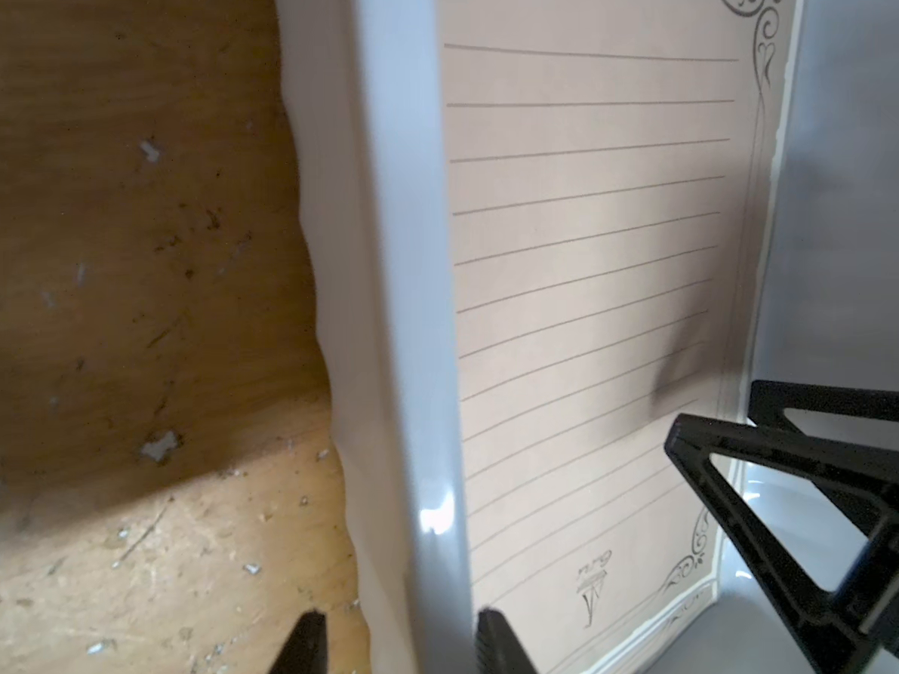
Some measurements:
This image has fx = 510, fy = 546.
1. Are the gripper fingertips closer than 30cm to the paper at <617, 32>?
yep
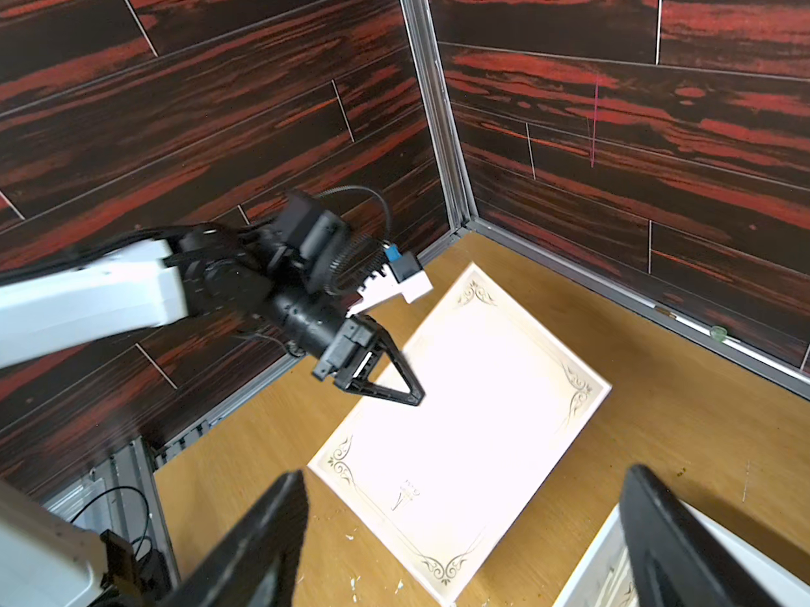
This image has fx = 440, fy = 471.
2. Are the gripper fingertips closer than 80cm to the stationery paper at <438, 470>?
yep
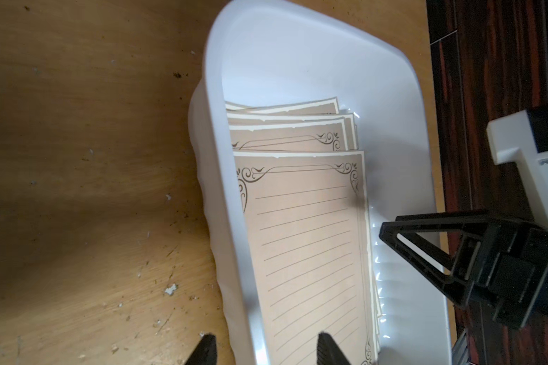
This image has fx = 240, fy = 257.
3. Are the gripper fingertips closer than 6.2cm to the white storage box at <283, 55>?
nope
